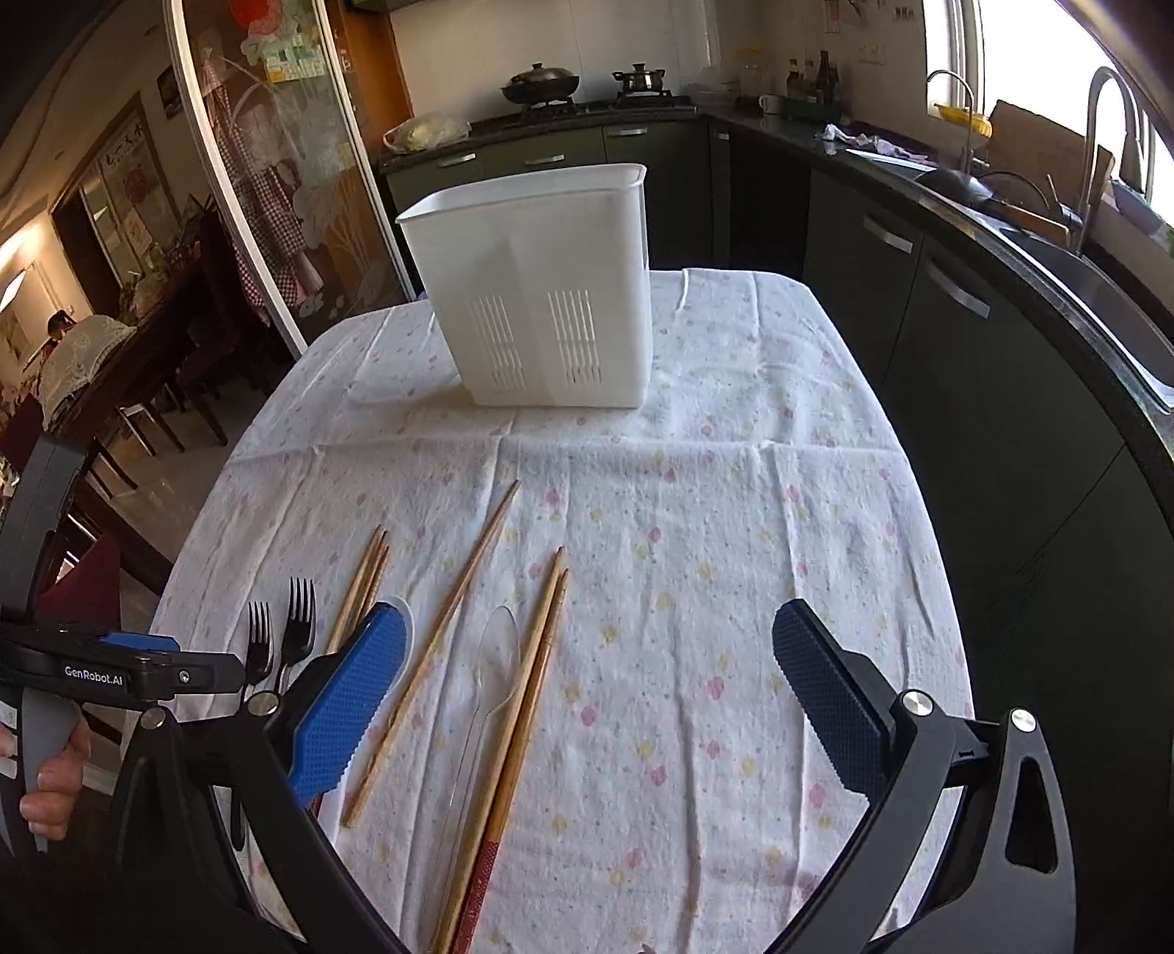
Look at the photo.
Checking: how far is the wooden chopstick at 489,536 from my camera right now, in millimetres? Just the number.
259
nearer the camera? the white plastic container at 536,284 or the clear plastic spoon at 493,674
clear plastic spoon
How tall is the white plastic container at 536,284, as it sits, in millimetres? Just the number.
157
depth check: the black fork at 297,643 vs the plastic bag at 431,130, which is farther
plastic bag
